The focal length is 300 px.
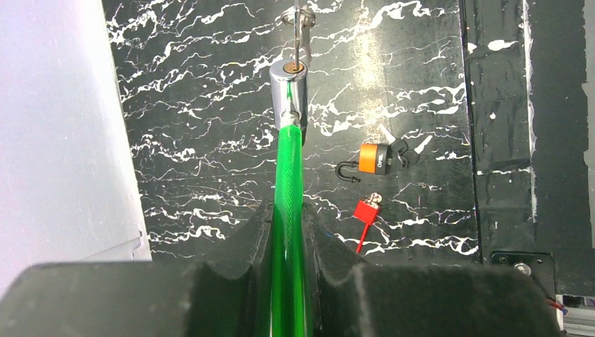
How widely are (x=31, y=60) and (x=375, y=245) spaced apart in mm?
729

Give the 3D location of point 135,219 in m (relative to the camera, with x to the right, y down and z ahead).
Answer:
(-0.387, 0.118, 0.745)

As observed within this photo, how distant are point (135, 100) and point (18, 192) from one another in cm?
28.4

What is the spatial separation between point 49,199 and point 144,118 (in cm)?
24.6

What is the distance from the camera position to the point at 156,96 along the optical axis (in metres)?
0.659

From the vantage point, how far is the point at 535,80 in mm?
375

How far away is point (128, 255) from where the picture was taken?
2.378ft

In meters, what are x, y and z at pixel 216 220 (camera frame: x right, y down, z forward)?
(-0.159, 0.104, 0.639)

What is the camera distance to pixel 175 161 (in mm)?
664

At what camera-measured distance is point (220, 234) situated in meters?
0.640

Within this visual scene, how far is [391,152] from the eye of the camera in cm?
46.0

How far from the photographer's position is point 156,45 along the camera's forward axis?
2.089 feet

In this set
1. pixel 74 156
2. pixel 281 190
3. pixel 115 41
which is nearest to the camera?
pixel 281 190

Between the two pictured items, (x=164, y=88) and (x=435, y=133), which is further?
(x=164, y=88)

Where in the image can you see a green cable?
(288, 169)

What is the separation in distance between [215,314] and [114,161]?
783mm

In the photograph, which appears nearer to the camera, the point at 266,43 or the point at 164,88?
the point at 266,43

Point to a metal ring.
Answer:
[306,14]

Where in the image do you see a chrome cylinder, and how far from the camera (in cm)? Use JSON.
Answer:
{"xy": [288, 92], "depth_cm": 16.6}

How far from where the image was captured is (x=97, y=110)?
68.6 cm
